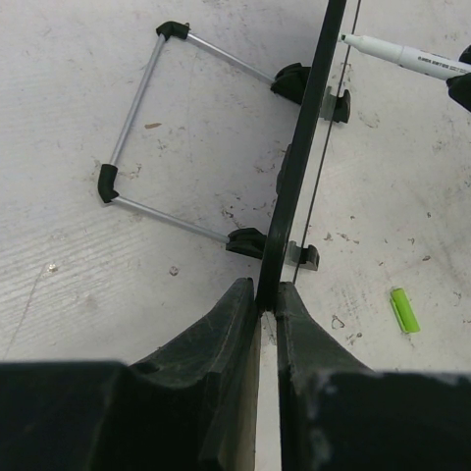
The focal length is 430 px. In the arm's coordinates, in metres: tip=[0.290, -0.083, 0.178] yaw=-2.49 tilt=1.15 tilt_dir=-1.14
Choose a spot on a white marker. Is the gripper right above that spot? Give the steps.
White marker: at (409, 58)
Where the gripper would land: (167, 310)
Gap right in the image ≈ 0.075 m
Gap up in the image ≈ 0.118 m
Image right, in the arm's axes = (cos(yaw), sin(yaw)) = (cos(-2.49), sin(-2.49)) = (-0.795, -0.606)
Image up, in the arm's axes = (-sin(yaw), cos(yaw)) = (0.606, -0.795)
Move = gap right × image right + gap up × image up = 0.075 × (-0.795, -0.606) + 0.118 × (0.606, -0.795) = (0.012, -0.139) m
Target = tip + move = (0.290, -0.083) + (0.012, -0.139) = (0.302, -0.222) m
Distance to move = √(0.012² + (-0.139)²) = 0.140 m
Lined up (within 0.02 m)? 0.140 ≥ 0.02, so no
